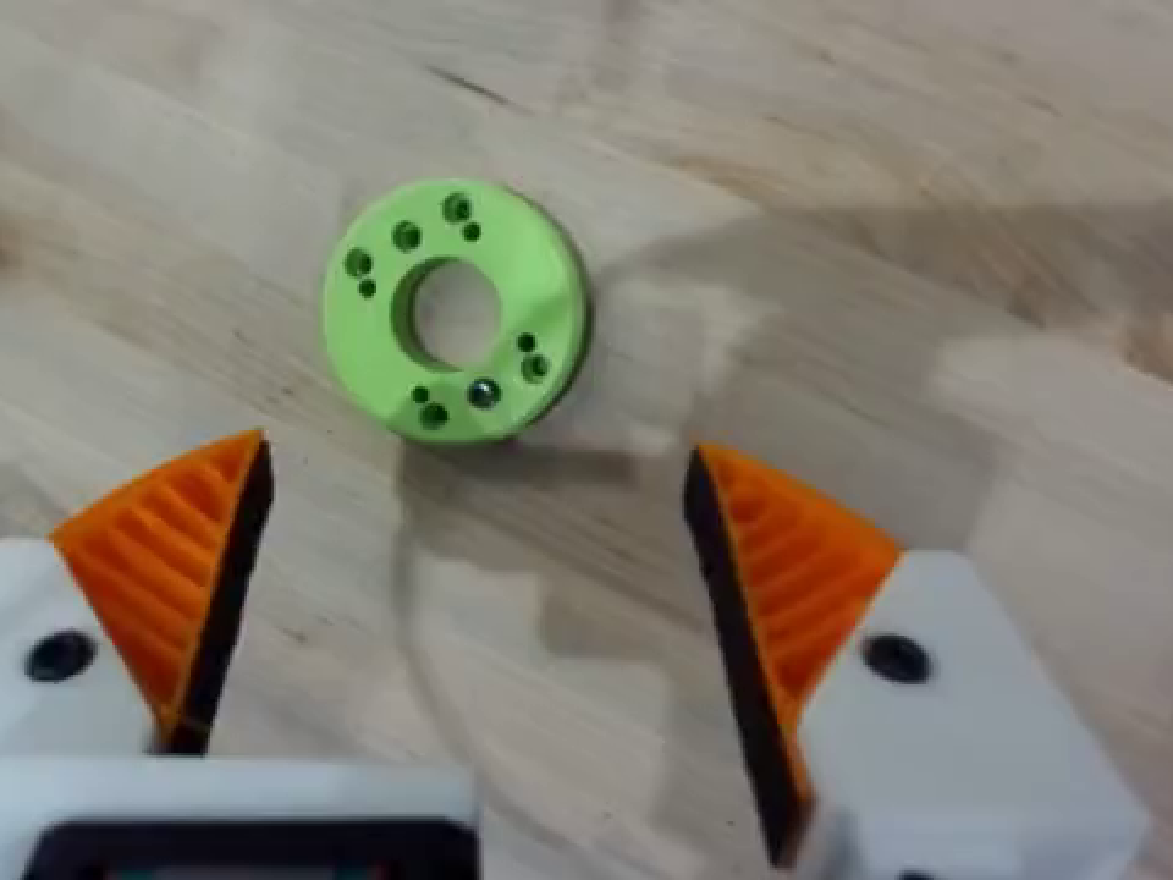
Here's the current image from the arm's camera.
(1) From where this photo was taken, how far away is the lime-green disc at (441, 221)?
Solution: About 28.8cm
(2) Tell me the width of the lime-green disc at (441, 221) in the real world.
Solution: About 8.7cm
